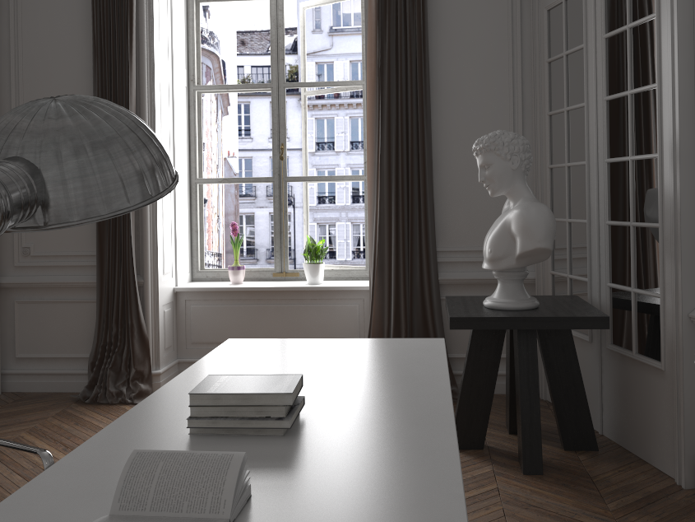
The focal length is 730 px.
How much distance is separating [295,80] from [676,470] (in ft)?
20.7

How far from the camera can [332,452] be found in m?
1.70

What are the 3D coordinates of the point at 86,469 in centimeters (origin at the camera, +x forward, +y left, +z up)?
(163, 56, -45)

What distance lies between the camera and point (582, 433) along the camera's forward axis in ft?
12.5

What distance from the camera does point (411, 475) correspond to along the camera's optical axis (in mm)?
1549

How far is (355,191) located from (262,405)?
6786mm

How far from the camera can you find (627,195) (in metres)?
3.68

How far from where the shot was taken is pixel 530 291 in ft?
16.0

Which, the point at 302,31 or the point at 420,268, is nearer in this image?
the point at 420,268

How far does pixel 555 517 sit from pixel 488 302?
1.09 metres

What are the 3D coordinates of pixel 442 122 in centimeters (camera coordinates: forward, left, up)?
(485, -65, 94)

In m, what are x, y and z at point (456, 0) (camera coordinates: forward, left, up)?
(4.76, -0.73, 1.75)

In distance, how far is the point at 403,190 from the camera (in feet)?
15.6

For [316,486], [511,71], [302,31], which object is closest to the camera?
[316,486]

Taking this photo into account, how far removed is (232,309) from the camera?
5473 millimetres

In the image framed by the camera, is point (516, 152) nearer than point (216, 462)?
No

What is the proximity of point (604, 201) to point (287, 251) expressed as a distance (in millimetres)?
2620

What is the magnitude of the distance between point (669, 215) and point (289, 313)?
291 centimetres

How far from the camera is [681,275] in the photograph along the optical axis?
3.23 m

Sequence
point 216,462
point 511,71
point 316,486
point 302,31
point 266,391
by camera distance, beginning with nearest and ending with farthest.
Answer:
point 216,462
point 316,486
point 266,391
point 511,71
point 302,31

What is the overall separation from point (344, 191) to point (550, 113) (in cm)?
427

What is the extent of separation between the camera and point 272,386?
1878mm

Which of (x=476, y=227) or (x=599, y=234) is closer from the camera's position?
(x=599, y=234)
